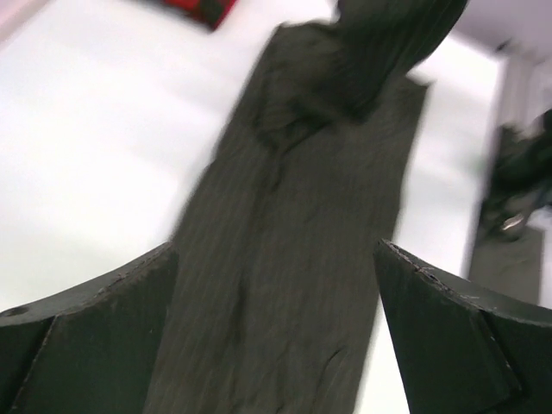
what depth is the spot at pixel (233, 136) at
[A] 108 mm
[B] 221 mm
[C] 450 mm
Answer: C
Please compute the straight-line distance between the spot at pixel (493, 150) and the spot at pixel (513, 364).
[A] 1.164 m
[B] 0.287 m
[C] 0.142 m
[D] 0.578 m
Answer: D
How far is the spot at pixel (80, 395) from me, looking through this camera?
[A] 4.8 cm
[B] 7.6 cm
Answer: B
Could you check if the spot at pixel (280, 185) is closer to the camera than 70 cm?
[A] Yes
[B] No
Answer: A
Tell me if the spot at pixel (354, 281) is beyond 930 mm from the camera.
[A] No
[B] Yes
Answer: A
